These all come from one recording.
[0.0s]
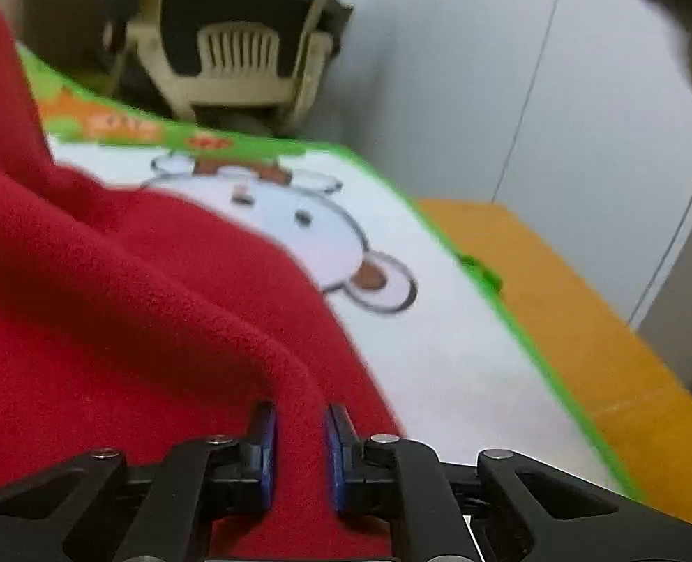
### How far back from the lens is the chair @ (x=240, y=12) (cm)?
It's roughly 98.9 cm from the lens.

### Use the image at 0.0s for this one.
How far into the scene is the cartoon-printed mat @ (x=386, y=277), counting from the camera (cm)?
It's 35.1 cm away.

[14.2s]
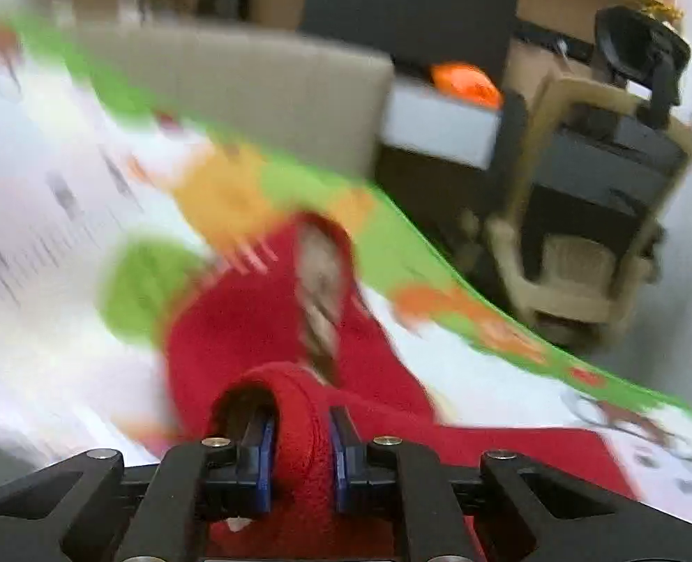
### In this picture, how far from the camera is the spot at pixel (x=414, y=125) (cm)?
About 134.4 cm from the camera.

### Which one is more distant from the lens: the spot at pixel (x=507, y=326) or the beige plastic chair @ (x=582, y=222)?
Farther: the beige plastic chair @ (x=582, y=222)

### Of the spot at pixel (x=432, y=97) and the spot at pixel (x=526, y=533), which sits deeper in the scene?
That would be the spot at pixel (x=432, y=97).

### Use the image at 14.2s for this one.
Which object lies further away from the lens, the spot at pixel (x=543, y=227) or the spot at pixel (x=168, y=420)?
The farther one is the spot at pixel (x=543, y=227).

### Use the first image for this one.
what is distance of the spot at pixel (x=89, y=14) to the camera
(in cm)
Roughly 112.2 cm.

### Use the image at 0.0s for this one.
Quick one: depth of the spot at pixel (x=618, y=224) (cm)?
Close to 73.7 cm.

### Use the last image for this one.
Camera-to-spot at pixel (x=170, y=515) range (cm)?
Its depth is about 7.0 cm.

